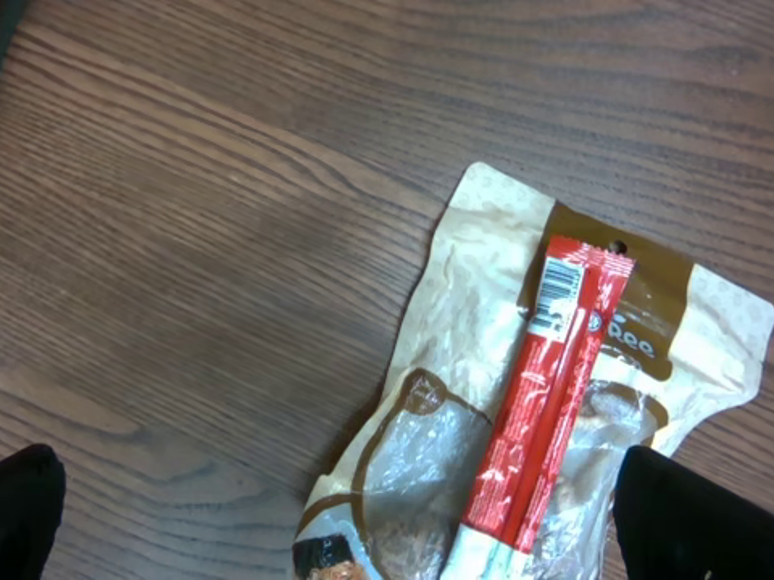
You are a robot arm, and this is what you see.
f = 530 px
the packet at (676, 371) horizontal side vs hand: Right
remaining TCP advance to the packet at (676, 371): 115 mm
jaw tip to the red stick pack at (586, 273) distance: 164 mm
